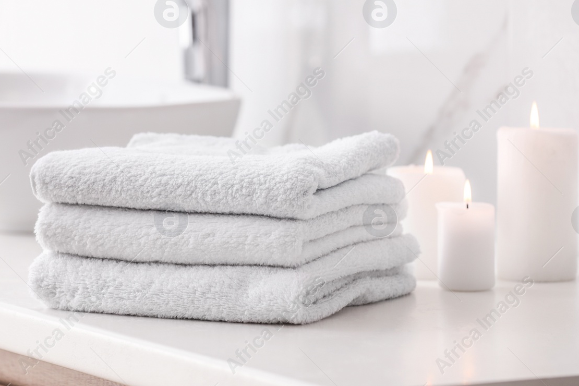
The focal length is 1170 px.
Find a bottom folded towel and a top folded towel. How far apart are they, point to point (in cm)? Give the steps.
Bottom folded towel: at (230, 284), depth ≈ 90.9 cm
Top folded towel: at (222, 177), depth ≈ 91.6 cm
Difference in the image plane ≈ 8.3 cm
Depth difference = 91.6 - 90.9 = 0.7 cm
Total distance = sqrt(difference in the image plane^2 + depth difference^2) = sqrt(8.3^2 + 0.7^2) = 8.3 cm
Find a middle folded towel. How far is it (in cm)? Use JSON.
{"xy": [208, 233], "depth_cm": 91.4}
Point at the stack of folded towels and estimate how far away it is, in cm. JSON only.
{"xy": [220, 228], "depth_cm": 91.3}
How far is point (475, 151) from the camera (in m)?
1.29
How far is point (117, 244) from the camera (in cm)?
93.1
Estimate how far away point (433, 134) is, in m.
1.34
